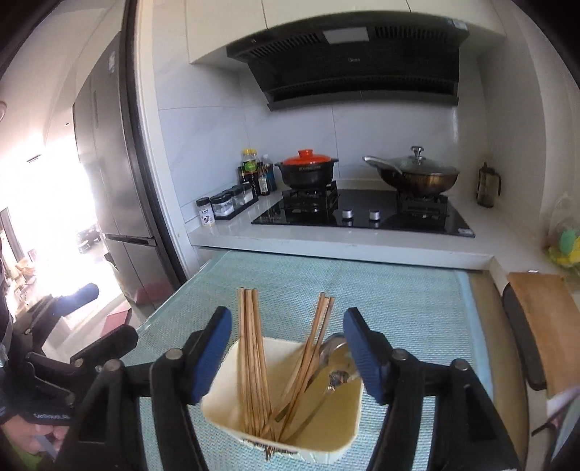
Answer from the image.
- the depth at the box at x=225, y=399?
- 21.9 centimeters.
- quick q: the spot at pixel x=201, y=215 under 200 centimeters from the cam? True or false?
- True.
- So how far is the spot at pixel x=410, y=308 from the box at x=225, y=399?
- 38.6 centimeters.
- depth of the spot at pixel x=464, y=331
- 31.2 centimeters.
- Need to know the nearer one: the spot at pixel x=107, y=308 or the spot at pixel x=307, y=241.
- The spot at pixel x=307, y=241.
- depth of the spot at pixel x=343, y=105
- 85.1 centimeters.
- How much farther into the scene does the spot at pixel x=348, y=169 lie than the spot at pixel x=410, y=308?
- 60.3 centimeters.
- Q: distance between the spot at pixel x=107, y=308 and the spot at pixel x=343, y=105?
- 263.9 centimeters.
